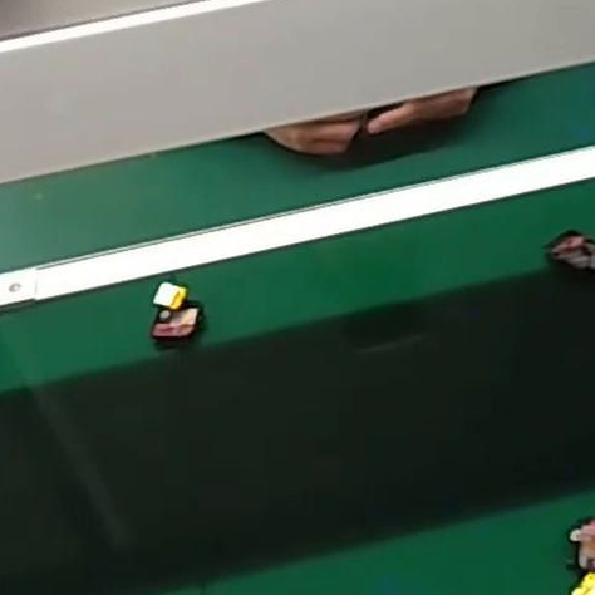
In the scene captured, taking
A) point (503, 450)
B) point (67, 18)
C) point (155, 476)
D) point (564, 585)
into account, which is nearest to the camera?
point (67, 18)

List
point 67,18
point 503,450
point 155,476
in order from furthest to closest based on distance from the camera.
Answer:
point 155,476 > point 503,450 > point 67,18

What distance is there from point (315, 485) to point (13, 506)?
28.9cm

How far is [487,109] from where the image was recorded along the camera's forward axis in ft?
2.879

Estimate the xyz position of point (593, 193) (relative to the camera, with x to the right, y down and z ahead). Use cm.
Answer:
(26.0, -9.1, 79.6)

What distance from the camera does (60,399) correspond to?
907mm

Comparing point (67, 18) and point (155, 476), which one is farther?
point (155, 476)

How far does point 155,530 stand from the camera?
95.7 centimetres

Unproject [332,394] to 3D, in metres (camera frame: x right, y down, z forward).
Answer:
(0.035, 0.096, 0.919)

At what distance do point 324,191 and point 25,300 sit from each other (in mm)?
280

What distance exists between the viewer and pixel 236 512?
3.117 feet

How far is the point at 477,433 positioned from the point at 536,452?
0.059 meters

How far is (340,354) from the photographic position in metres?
0.907

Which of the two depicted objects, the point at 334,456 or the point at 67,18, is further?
the point at 334,456

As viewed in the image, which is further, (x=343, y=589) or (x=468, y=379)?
(x=468, y=379)

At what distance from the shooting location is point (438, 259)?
83.4cm

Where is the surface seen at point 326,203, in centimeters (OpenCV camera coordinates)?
(2.8, -8.6, 84.9)

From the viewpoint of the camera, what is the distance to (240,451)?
0.939 meters

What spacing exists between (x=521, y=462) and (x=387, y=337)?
17.1 centimetres

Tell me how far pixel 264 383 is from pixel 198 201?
193 millimetres

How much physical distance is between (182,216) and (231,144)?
0.082m

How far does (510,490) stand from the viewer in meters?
0.856

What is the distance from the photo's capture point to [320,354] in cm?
91.2
